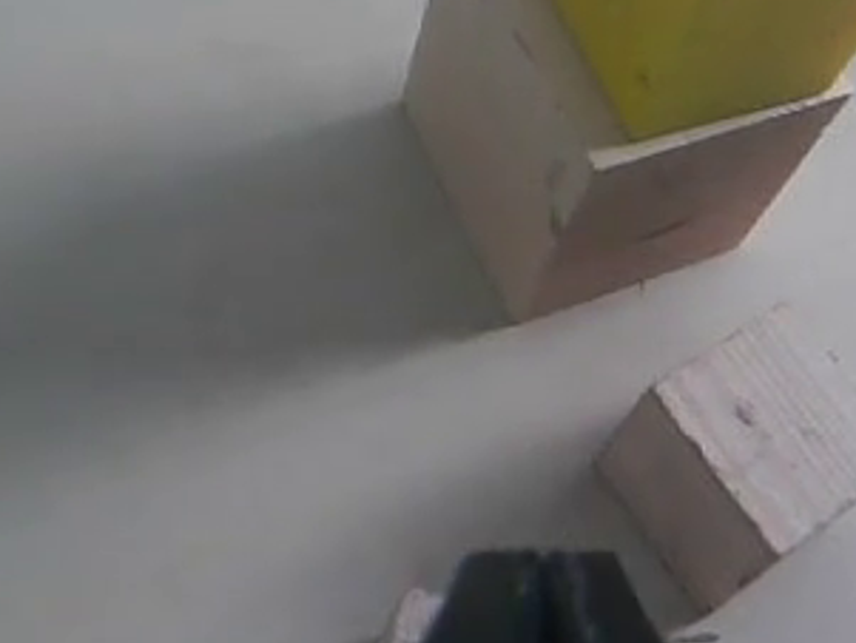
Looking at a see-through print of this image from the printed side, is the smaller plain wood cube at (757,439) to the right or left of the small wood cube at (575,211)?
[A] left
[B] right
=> B
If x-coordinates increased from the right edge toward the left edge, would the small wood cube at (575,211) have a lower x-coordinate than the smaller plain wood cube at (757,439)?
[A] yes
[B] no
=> B
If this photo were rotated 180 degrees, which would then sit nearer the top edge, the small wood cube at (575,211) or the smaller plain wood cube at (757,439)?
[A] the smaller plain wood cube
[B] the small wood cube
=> A
